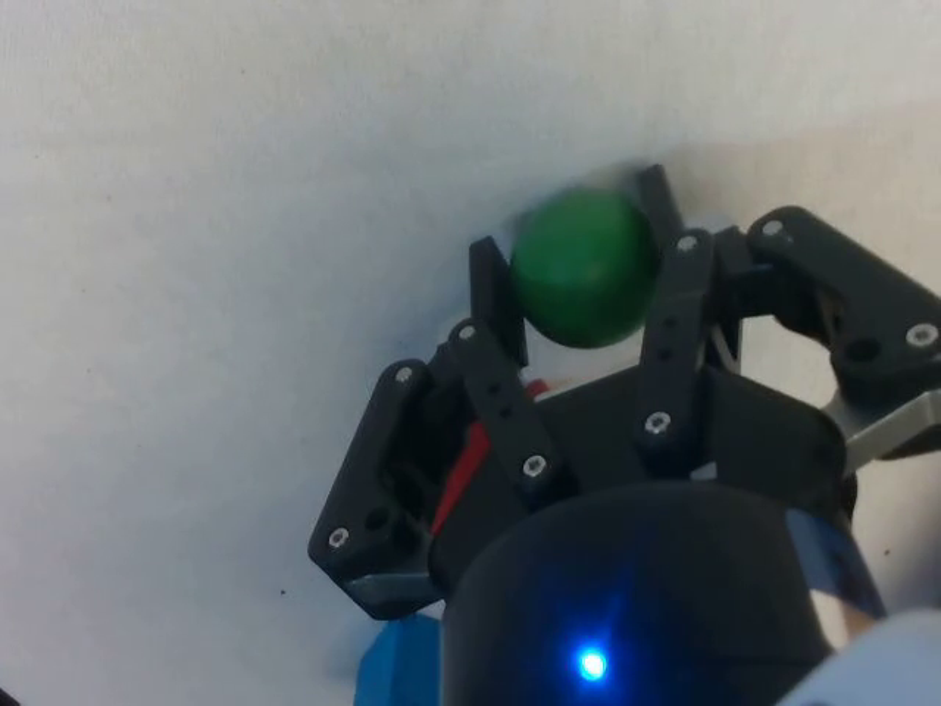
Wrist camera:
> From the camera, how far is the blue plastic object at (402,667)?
37.9 cm
